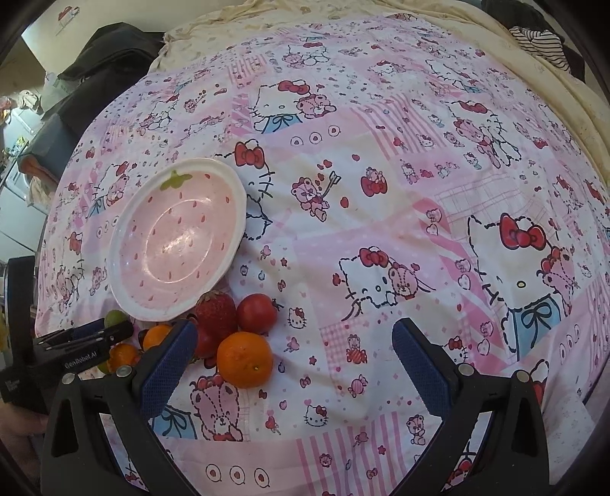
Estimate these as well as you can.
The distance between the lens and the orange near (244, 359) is 146 mm.
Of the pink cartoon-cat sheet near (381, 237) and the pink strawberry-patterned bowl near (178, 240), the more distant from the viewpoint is the pink strawberry-patterned bowl.
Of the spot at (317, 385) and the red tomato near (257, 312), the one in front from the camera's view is the spot at (317, 385).
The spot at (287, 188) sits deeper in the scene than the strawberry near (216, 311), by 61 mm.
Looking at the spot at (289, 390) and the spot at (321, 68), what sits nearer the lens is the spot at (289, 390).
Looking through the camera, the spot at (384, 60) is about 289 mm away.
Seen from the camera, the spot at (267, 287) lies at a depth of 198 mm.
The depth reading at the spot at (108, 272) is 217 mm.
